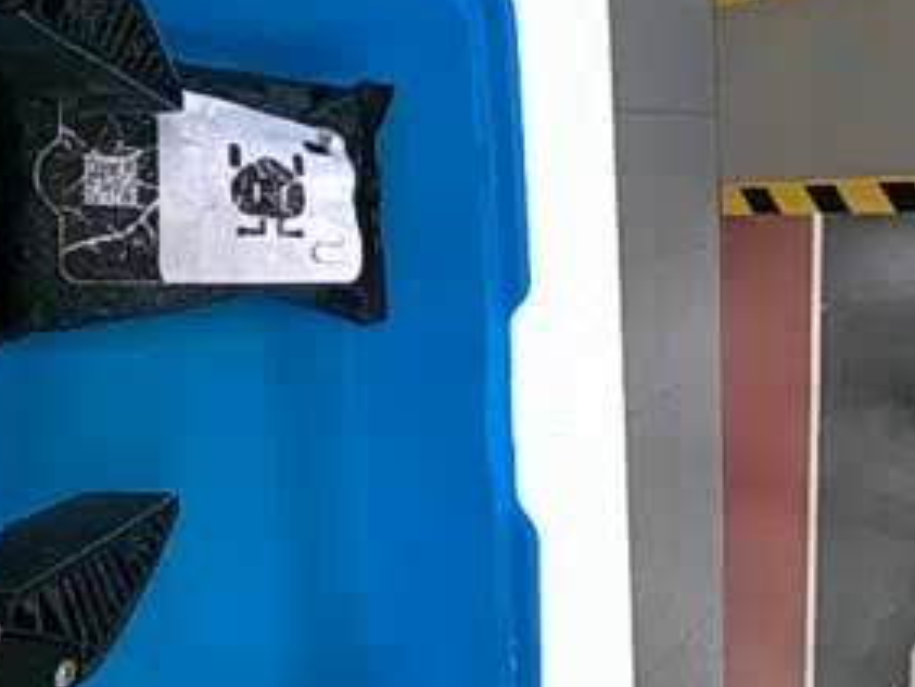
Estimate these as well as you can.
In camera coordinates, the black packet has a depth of 0.181 metres.
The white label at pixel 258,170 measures 0.061 metres across.
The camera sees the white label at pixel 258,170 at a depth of 0.211 metres.
